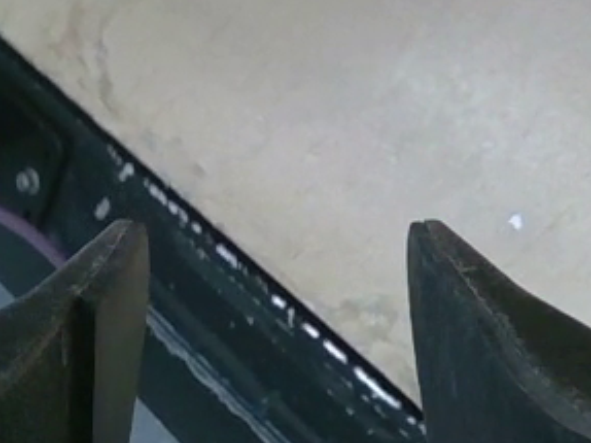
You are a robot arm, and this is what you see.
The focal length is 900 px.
Question: How far from the camera would you say the spot at <536, 172> is?
(A) 5.9 inches (B) 8.9 inches (C) 13.3 inches (D) 4.0 inches
Answer: (C) 13.3 inches

Question: How far from the camera would you say the spot at <351, 435> is?
(A) 16.2 inches (B) 11.1 inches (C) 7.6 inches (D) 5.2 inches
Answer: (A) 16.2 inches

Question: How far from the camera would you say the spot at <487, 147> is?
(A) 90.1 inches (B) 25.5 inches (C) 48.0 inches (D) 13.6 inches
Answer: (D) 13.6 inches

Question: How far from the camera would you say the spot at <443, 332> is?
(A) 8.9 inches (B) 4.7 inches
Answer: (B) 4.7 inches

Question: How far from the camera would you say the spot at <3, 207> is?
(A) 2.0 inches (B) 9.4 inches (C) 20.5 inches (D) 4.3 inches
Answer: (C) 20.5 inches

Question: How far from the camera would you say the spot at <532, 23> is?
(A) 12.8 inches (B) 3.1 inches (C) 6.3 inches (D) 25.7 inches
Answer: (A) 12.8 inches

Question: Using depth, how far is the spot at <351, 435> from the spot at <487, 147>?
(A) 5.9 inches (B) 12.9 inches (C) 61.8 inches (D) 28.2 inches
Answer: (A) 5.9 inches

Question: In this picture, how far from the camera is the spot at <219, 213>?
(A) 4.2 inches (B) 17.1 inches (C) 8.5 inches
Answer: (B) 17.1 inches

